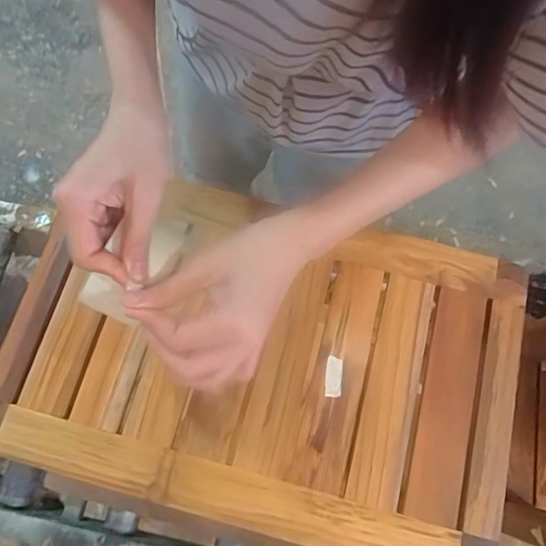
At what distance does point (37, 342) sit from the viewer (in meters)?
0.465

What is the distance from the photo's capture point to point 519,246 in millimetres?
1427

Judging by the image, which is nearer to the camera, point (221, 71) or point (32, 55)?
point (221, 71)

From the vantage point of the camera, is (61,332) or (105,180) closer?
(105,180)

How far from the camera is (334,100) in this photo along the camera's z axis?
1.518ft

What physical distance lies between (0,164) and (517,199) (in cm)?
155.7

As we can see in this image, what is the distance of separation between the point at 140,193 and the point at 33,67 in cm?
156.1

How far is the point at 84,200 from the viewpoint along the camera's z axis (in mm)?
305

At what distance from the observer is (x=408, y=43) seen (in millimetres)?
197

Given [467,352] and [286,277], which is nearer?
[286,277]

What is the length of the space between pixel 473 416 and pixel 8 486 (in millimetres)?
834

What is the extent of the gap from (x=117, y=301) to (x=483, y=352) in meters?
0.337

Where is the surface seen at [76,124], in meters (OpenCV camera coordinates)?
(-0.604, -0.454, 1.505)

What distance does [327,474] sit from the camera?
428mm

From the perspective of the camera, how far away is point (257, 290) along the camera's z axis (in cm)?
31.1

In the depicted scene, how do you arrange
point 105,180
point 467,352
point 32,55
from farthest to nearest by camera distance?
point 32,55 > point 467,352 > point 105,180

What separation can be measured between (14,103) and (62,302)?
1351mm

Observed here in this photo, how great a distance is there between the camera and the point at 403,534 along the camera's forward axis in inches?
16.28

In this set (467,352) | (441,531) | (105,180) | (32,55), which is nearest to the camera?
(105,180)

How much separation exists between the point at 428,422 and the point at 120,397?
283 mm

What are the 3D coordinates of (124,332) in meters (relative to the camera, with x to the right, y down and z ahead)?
(-0.142, 0.057, 0.466)

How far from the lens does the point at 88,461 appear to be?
0.429 meters

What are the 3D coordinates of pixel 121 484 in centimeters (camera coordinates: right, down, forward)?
(-13.3, 18.6, 42.7)
